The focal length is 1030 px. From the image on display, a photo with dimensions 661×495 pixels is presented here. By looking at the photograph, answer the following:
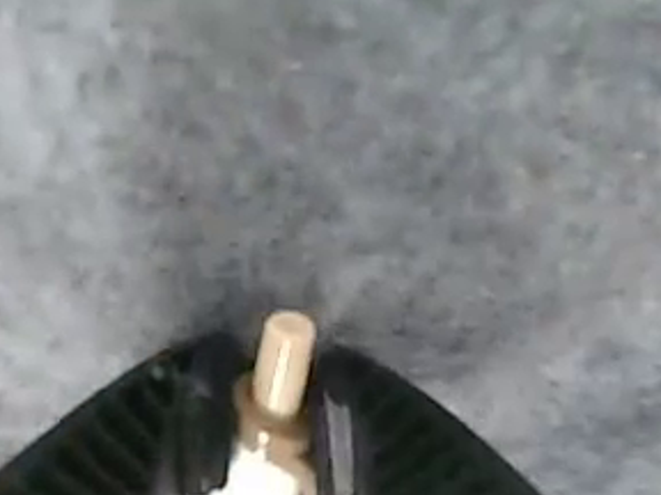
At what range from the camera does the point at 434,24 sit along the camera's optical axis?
0.099 m

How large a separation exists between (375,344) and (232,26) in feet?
0.131

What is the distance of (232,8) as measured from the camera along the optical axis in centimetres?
9.9

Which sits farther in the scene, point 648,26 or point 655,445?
point 655,445

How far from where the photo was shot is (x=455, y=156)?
0.348 ft

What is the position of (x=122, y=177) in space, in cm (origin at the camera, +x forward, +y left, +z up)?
(10.8, 2.2, 0.7)

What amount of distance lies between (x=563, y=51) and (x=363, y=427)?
4.5 cm

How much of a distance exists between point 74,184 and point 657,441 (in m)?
0.073

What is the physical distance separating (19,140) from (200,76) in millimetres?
20

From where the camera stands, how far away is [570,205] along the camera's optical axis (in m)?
0.108

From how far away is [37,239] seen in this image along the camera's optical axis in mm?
112

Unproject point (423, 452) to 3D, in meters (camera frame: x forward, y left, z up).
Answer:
(0.108, -0.010, -0.021)

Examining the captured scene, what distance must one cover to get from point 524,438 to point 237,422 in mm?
34

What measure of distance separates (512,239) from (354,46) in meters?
0.027

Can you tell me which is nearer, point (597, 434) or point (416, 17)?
point (416, 17)

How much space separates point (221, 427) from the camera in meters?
0.113

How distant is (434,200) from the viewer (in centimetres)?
10.9

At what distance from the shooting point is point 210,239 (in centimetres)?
11.1

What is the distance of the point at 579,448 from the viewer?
0.124 m

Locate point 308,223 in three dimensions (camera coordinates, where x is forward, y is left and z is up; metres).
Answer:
(0.110, 0.002, 0.003)
